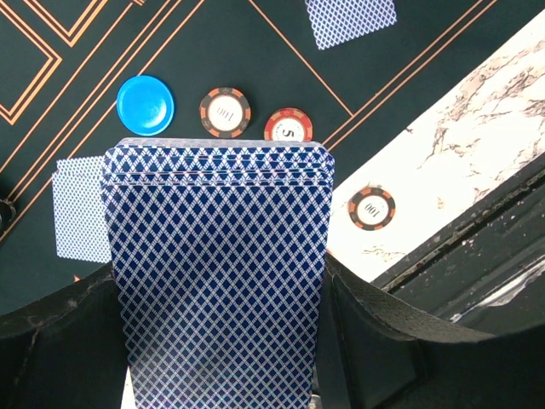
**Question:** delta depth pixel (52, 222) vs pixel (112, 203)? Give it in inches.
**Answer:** 9.7 in

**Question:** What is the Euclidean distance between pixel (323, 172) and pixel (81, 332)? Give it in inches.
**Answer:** 2.8 in

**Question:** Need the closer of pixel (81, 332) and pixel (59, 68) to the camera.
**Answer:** pixel (81, 332)

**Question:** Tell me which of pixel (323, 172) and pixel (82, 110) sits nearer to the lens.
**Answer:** pixel (323, 172)

